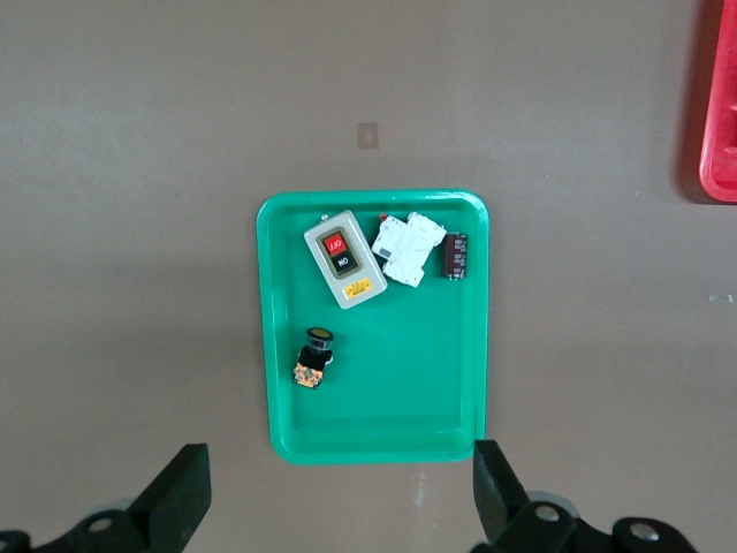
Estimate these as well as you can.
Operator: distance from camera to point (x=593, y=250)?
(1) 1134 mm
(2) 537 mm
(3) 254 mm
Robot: 2
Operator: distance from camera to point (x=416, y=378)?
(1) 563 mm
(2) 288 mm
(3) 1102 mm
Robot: 1
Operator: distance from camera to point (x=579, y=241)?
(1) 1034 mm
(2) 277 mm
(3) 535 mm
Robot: 3
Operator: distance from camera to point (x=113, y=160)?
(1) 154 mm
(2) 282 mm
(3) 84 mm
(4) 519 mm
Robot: 4
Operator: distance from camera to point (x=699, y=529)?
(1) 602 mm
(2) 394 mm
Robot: 1
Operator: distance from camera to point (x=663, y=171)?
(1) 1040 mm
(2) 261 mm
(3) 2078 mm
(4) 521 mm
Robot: 4
